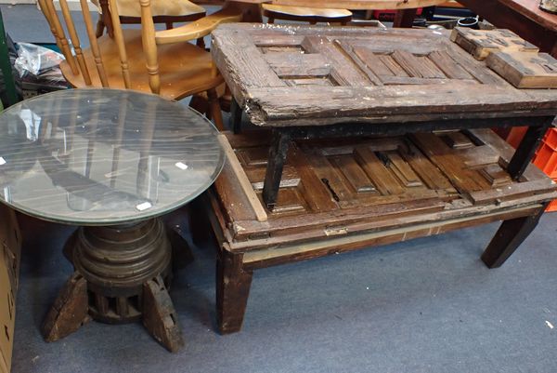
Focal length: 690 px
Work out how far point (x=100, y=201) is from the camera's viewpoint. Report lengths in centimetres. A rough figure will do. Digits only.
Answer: 154
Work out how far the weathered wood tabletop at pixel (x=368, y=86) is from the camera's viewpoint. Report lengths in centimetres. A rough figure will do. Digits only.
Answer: 171
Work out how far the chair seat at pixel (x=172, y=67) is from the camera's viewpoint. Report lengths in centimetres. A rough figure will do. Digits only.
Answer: 216
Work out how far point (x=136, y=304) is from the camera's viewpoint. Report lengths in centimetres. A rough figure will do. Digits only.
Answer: 194
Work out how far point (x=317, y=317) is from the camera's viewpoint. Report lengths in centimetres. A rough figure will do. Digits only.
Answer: 205
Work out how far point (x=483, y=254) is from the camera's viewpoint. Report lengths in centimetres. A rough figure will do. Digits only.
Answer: 233
